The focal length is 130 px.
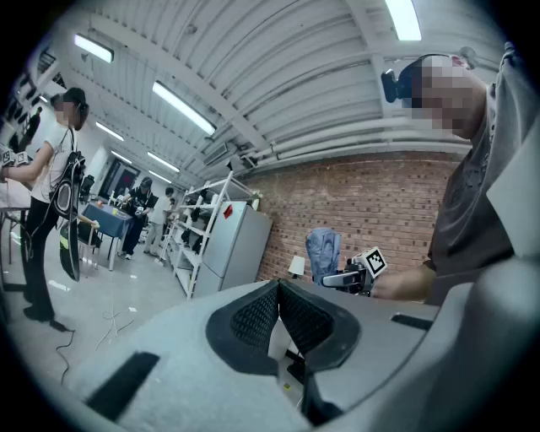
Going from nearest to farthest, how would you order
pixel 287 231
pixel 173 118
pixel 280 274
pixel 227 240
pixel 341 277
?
pixel 341 277 → pixel 227 240 → pixel 280 274 → pixel 287 231 → pixel 173 118

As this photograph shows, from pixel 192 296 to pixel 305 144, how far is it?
8.850 ft

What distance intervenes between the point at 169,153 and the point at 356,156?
519.9 cm

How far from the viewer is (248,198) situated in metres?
2.255

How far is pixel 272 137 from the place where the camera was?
206.6cm

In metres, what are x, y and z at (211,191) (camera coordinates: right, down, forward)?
(-1.348, -0.527, 2.610)

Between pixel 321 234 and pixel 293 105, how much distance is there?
1878 mm

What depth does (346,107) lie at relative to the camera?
3.868ft

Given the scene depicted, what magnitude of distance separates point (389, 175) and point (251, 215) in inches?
64.64

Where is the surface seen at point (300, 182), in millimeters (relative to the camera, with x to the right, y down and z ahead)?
(409, -492, 1824)

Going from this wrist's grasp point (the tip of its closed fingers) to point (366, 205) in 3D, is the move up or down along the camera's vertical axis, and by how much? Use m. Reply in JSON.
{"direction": "up", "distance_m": 0.164}

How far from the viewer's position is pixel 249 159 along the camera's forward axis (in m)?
2.273

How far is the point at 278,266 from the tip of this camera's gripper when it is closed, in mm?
1542

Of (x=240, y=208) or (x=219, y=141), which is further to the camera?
(x=219, y=141)

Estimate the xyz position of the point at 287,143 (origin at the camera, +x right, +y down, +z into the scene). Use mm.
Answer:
(202, -1023, 1662)

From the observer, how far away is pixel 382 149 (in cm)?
119.4

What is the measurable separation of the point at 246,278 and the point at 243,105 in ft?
8.024

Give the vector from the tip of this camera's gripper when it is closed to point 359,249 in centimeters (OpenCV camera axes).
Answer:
(82.2, 26.9, 96.9)

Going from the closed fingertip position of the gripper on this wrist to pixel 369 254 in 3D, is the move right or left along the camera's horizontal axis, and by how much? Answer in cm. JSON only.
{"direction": "right", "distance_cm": 25.0}

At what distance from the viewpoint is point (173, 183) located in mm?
5348

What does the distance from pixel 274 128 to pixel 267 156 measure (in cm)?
50.3

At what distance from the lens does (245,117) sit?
1.774 meters

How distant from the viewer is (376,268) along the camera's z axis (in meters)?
0.264

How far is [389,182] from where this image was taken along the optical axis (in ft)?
3.512

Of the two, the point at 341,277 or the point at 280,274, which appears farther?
the point at 280,274

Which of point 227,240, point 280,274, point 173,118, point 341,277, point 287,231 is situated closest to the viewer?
point 341,277
